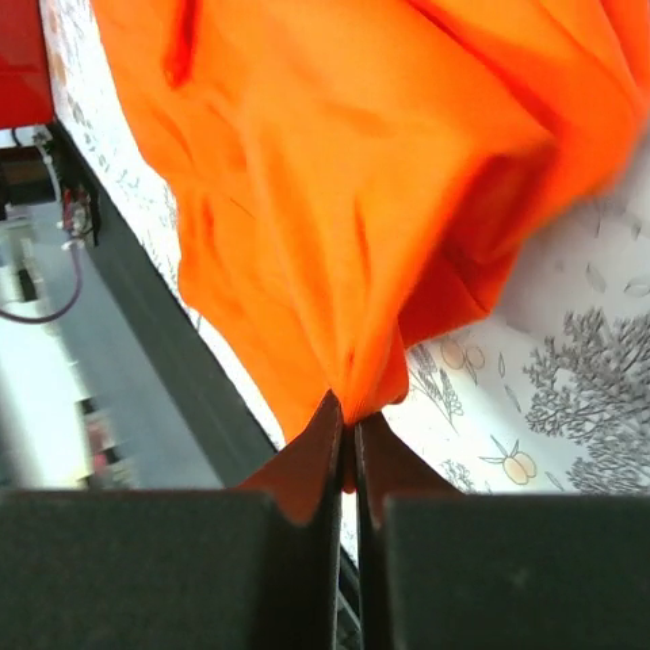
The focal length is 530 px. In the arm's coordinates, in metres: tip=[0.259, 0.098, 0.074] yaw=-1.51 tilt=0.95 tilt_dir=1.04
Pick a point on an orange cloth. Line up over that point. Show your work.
Orange cloth: pixel (362, 156)
Spot straight below the gripper: (484, 341)
Error right in the image ≈ -0.019 m
Error up in the image ≈ 0.063 m
Image right, in the arm's axes = (cos(yaw), sin(yaw)) = (cos(-1.51), sin(-1.51)) = (0.061, -0.998)
Image up, in the arm's axes = (-sin(yaw), cos(yaw)) = (0.998, 0.061)
Move = error right × image right + error up × image up = -0.019 × (0.061, -0.998) + 0.063 × (0.998, 0.061) = (0.062, 0.023) m
New position = tip + move = (0.259, 0.098) + (0.062, 0.023) = (0.321, 0.121) m
Distance to move = √(0.062² + 0.023²) = 0.066 m
Lined up before the move (within 0.02 m)? 0.066 ≥ 0.02, so no
